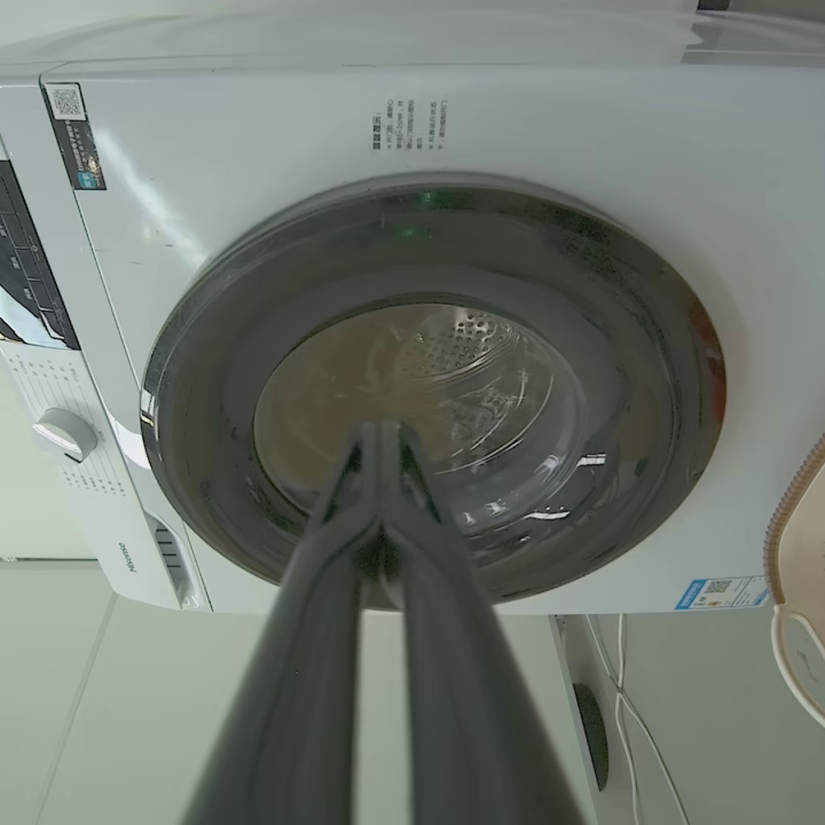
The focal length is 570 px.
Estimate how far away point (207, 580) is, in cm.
66.9
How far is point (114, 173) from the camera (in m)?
0.379
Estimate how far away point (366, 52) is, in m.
0.383
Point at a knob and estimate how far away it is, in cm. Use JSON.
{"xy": [69, 437], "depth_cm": 52.3}
